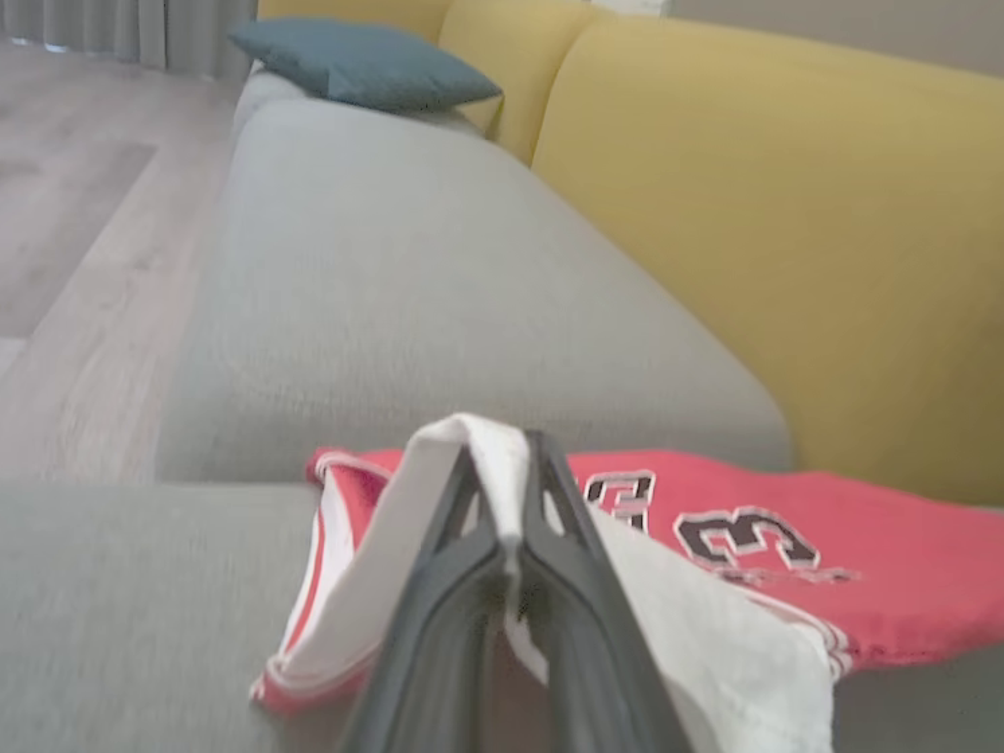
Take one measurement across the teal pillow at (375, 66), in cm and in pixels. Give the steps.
Actual span ≈ 63.7 cm
Edges: (230, 35), (499, 93)
Span in pixels = √((499 - 230)² + (93 - 35)²) = 275 px
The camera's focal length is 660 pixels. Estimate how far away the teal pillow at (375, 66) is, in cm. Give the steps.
Distance from the camera = focal length × actual span / span in pixels = 660 × 63.7 / 275 = 152.9 cm
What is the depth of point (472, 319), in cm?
57.3
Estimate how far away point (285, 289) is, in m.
0.550
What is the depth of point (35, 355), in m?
0.946
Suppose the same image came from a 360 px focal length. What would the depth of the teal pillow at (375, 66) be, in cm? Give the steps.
Distance from the camera = focal length × actual span / span in pixels = 360 × 63.7 / 275 = 83.4 cm
